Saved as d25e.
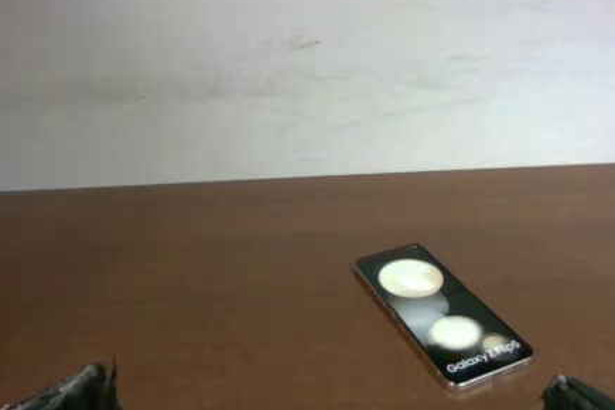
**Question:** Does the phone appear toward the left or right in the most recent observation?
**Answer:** Right.

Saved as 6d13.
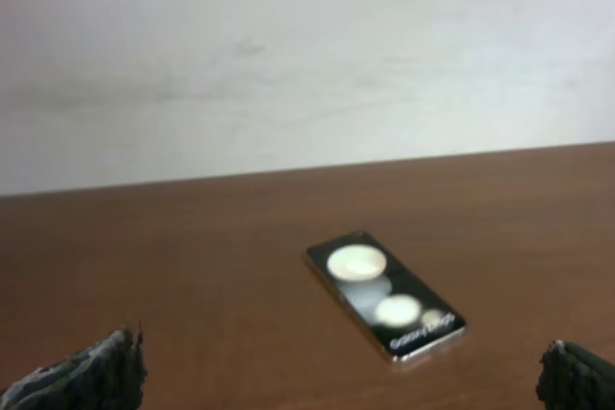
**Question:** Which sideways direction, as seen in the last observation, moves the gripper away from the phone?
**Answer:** Left.

